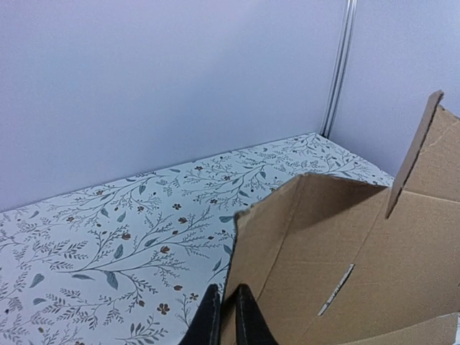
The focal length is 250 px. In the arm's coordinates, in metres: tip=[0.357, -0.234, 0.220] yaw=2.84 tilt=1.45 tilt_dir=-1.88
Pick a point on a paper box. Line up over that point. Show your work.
Paper box: pixel (346, 245)
Where the gripper would land: (228, 295)
Error right in the image ≈ 0.077 m
Error up in the image ≈ 0.042 m
Image right, in the arm's axes = (cos(yaw), sin(yaw)) = (cos(2.84), sin(2.84)) = (-0.955, 0.297)
Image up, in the arm's axes = (-sin(yaw), cos(yaw)) = (-0.297, -0.955)
Move = error right · image right + error up · image up = 0.077 · (-0.955, 0.297) + 0.042 · (-0.297, -0.955) = (-0.086, -0.017) m
Target = tip + move = (0.357, -0.234) + (-0.086, -0.017) = (0.271, -0.251) m
Length of the move = √((-0.086)² + (-0.017)²) = 0.088 m
Lined up before moving (within 0.02 m)? 0.088 ≥ 0.02, so no
